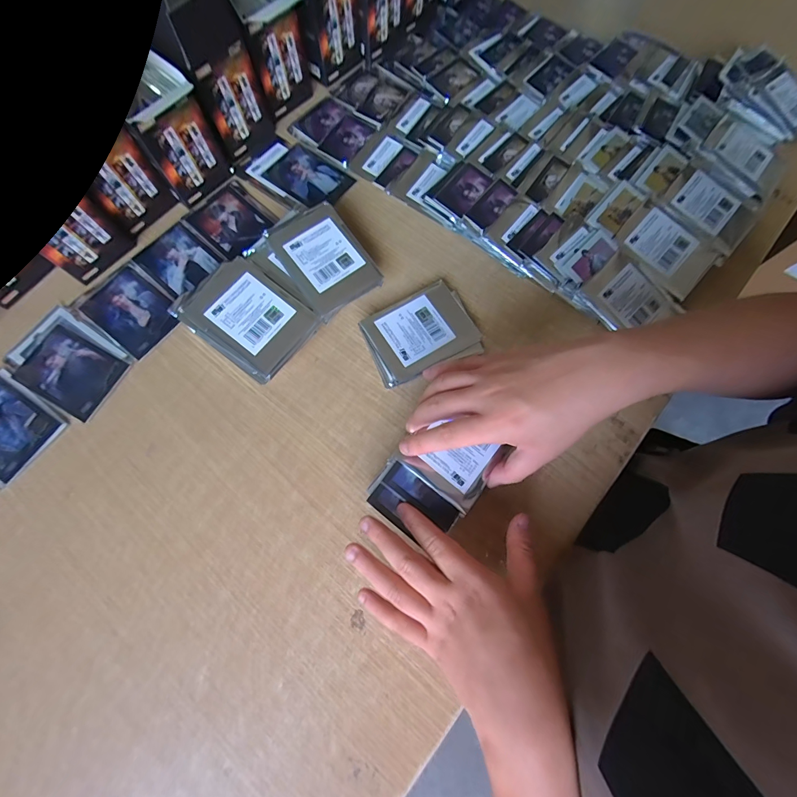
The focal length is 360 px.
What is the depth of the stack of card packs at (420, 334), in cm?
38.7
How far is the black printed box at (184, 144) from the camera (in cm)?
40.1
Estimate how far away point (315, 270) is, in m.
0.374
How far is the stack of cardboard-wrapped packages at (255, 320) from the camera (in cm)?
37.1
